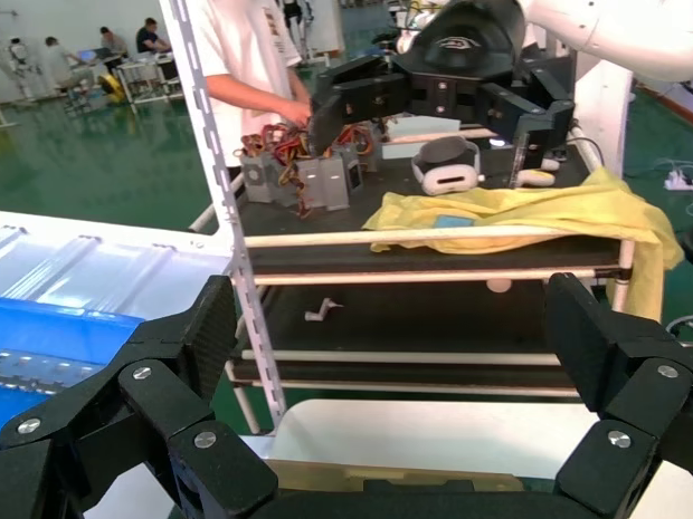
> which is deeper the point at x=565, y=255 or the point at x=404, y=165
point at x=404, y=165
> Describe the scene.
A robot gripper's black fingers frame the view of a cart with dark shelves in a large room with a green floor. The cart holds grey boxes with bundled wires, a white headset and a draped cloth, with another black gripper on a white arm above it. A person in a white shirt stands behind the cart, and more people sit at tables in the background.
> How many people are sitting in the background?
Three people are sitting in the background.
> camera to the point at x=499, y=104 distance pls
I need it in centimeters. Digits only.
28.8
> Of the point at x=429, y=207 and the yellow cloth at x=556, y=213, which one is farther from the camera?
point at x=429, y=207
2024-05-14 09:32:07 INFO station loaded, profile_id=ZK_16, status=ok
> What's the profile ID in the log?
ZK_16
